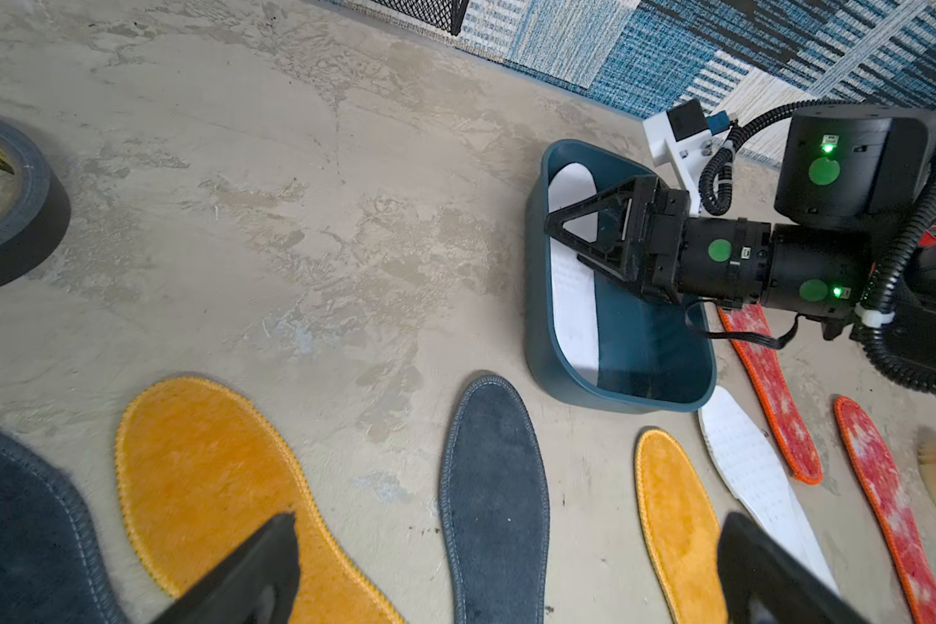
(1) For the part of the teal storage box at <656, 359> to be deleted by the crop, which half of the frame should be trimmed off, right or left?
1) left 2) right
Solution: 2
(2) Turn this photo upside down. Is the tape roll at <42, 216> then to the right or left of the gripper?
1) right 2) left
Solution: 1
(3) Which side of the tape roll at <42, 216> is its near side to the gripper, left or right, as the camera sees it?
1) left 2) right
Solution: 2
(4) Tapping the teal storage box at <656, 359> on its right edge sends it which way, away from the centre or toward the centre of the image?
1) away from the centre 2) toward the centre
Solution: 2
